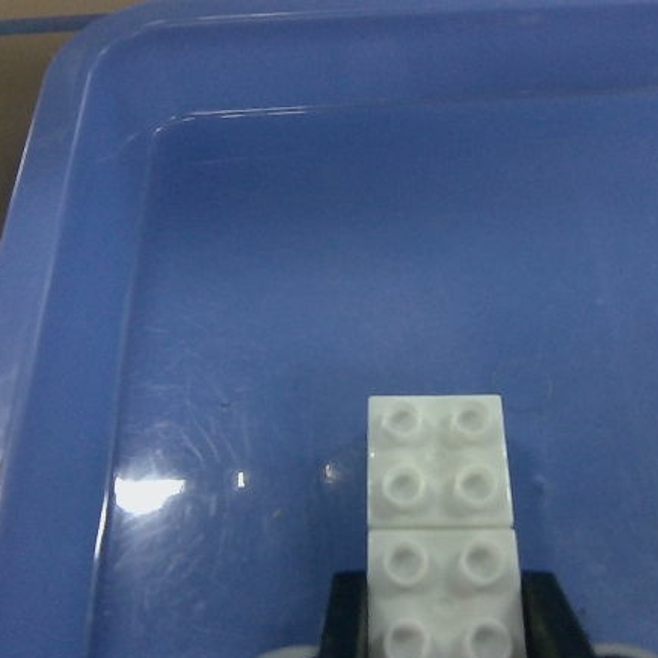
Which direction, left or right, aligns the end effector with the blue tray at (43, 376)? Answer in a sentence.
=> In this image, the blue tray at (43, 376) sits on the gripper's left.
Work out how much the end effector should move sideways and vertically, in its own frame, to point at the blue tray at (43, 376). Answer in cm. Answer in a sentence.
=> The sideways and vertical offset from the gripper's axis to the blue tray at (43, 376) is 9.5 centimeters left and 5.5 centimeters up.
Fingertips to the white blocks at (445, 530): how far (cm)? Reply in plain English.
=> Straight-line range from the fingertips to the white blocks at (445, 530): 2.5 centimeters.
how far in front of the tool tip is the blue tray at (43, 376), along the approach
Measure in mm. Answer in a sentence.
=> Only counting the approach direction, the blue tray at (43, 376) is forward of the fingertip plane by 12 millimeters.
